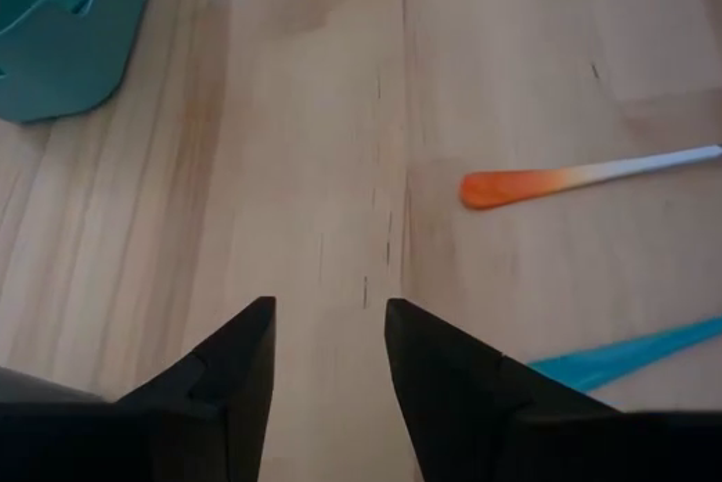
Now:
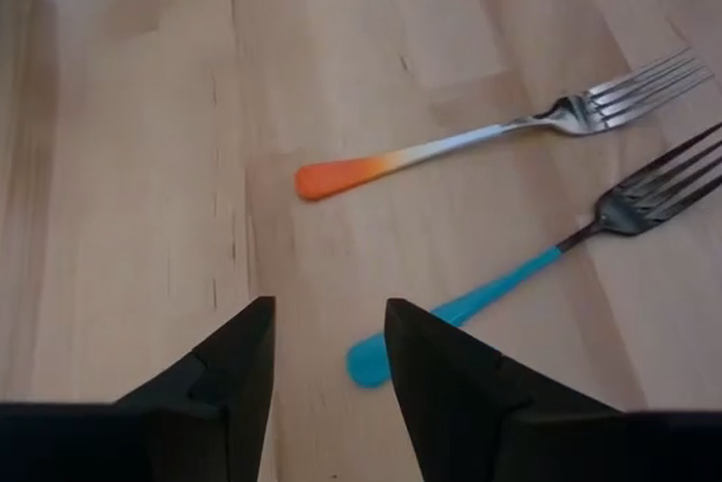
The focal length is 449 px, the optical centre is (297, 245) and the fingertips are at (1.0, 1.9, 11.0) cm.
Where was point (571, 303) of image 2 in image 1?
out of view
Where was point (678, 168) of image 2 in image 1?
out of view
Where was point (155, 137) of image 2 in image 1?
[315, 133]
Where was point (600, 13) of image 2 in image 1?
out of view
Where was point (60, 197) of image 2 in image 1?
[219, 184]
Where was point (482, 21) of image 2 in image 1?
[704, 26]
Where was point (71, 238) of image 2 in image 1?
[227, 223]
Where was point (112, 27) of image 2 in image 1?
[280, 24]
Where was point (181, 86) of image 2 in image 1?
[344, 84]
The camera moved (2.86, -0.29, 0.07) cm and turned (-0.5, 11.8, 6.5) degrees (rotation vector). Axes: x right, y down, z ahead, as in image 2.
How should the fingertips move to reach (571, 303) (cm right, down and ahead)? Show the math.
Match in image 1: out of view, so can't triangulate
Estimated depth ≈ 17.5 cm
Right of the camera = (x − centre x) × depth / focal length = (571 − 297) × 17.5 / 449 = 10.7 cm
Down from the camera = (y − centre y) × depth / focal length = (303 − 245) × 17.5 / 449 = 2.3 cm
Offset = (right, down, depth) − fingertips = (10.7, 2.3, 17.5) − (1.0, 1.9, 11.0) = (9.7, 0.4, 6.5) cm
Would the fingertips close on that exact spot? no
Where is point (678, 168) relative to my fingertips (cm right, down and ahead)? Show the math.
Match in image 1: out of view, so can't triangulate
Estimated depth ≈ 18.2 cm
Right of the camera ≈ 15.7 cm
Down from the camera ≈ -3.2 cm
Offset = (right, down, depth) − fingertips = (15.7, -3.2, 18.2) − (1.0, 1.9, 11.0) = (14.7, -5.1, 7.2) cm
Would the fingertips close on that exact spot? no
